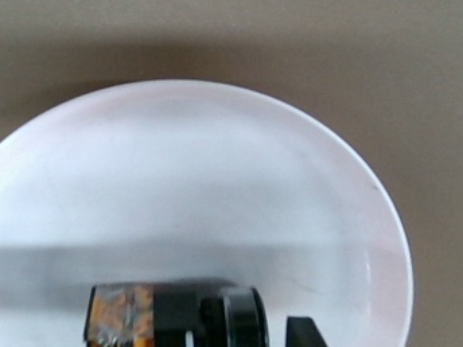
claw tip to the white plate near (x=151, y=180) distance:
5.8 cm.
